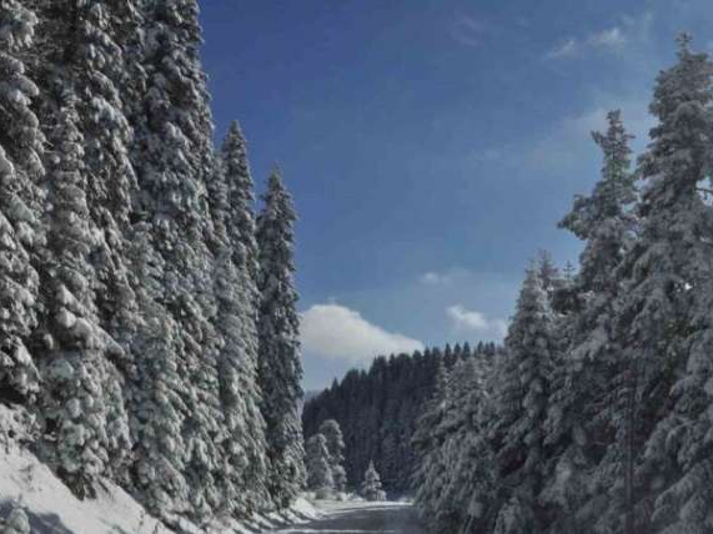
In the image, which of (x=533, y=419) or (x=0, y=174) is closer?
(x=0, y=174)

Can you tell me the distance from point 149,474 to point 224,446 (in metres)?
8.93

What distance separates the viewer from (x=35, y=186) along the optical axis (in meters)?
15.3

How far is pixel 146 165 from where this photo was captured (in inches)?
978

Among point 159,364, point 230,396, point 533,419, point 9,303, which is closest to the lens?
point 9,303

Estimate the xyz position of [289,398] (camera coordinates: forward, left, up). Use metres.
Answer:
(43.53, 4.27, -8.32)

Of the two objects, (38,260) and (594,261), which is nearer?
(38,260)

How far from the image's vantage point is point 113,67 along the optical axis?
20.3m

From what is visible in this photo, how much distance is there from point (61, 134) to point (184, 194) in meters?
8.43

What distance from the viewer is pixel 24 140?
15.2 metres

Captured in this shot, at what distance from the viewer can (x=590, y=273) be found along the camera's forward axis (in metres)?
23.8

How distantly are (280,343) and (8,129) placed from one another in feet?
94.3

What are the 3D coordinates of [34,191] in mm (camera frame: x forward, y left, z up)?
(15218, 7175, 1681)

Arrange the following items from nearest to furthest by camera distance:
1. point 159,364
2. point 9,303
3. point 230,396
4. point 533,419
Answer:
point 9,303, point 159,364, point 533,419, point 230,396

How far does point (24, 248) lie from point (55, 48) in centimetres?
650

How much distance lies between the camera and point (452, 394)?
4614 centimetres

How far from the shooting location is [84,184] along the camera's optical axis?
1823 cm

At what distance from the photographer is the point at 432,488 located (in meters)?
37.1

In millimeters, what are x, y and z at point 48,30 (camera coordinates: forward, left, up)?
(18859, 8509, 6525)

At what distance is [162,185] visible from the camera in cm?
2457

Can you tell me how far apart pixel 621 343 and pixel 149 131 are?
17.9 meters

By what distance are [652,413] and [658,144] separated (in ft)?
25.9

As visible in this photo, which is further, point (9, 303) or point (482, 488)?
point (482, 488)
